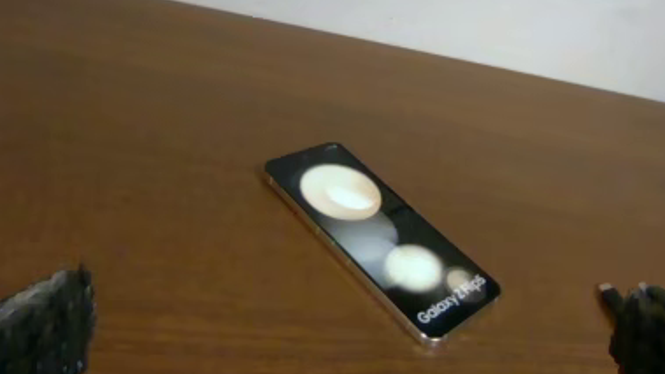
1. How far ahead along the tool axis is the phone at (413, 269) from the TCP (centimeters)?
19.6 centimeters
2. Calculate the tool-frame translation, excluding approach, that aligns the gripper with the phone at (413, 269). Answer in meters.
Right 0.029 meters and down 0.165 meters
